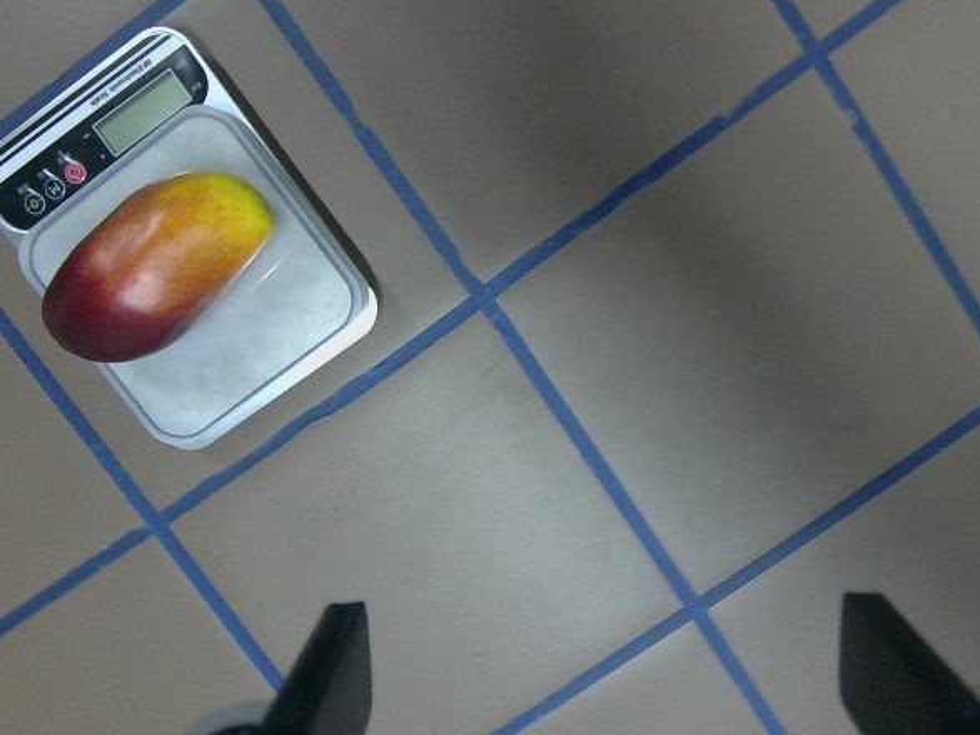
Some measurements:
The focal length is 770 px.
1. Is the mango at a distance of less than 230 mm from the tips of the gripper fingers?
no
